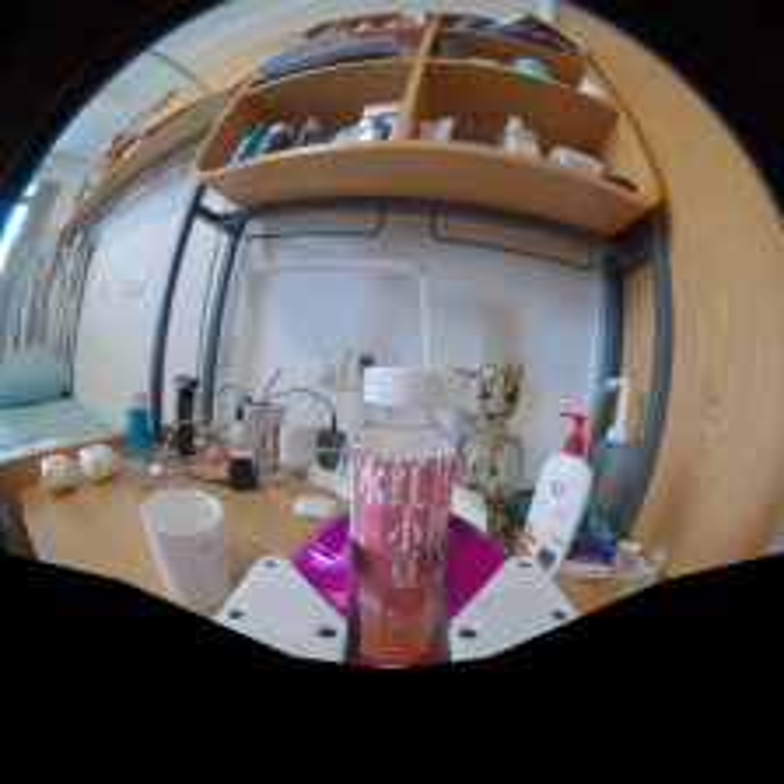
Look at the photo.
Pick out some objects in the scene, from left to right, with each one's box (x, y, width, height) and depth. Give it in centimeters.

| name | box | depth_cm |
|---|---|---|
| white cup | [140, 490, 91, 119] | 20.7 |
| black power adapter | [228, 452, 31, 38] | 41.1 |
| white power strip | [308, 462, 42, 38] | 49.5 |
| black power adapter | [318, 430, 28, 39] | 49.4 |
| robot figurine | [458, 360, 67, 148] | 42.8 |
| white pump bottle | [525, 413, 67, 165] | 32.0 |
| blue small box | [560, 522, 56, 56] | 29.5 |
| clear blue pump bottle | [592, 378, 42, 150] | 42.2 |

